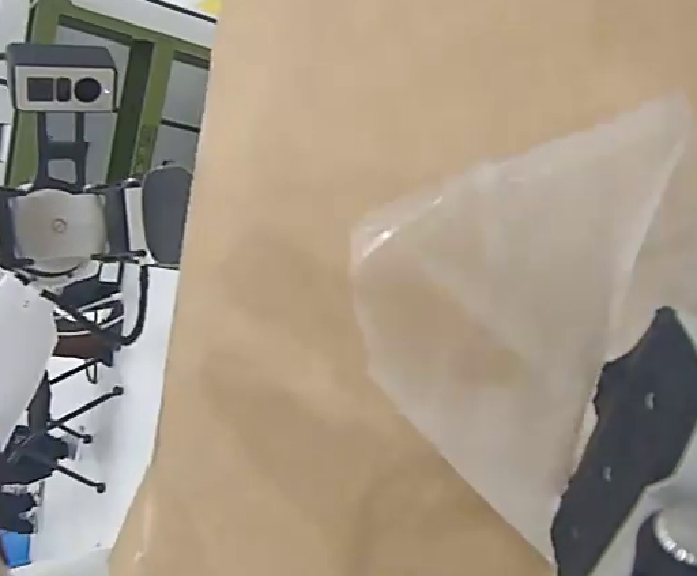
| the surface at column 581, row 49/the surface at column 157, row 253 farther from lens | the surface at column 157, row 253 |
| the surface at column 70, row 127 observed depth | 43.5 cm |
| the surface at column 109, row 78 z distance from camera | 41.6 cm |
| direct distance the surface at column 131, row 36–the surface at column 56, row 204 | 153.0 cm |
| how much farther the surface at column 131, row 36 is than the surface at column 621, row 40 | 156.6 cm |
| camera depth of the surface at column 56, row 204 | 38.7 cm |
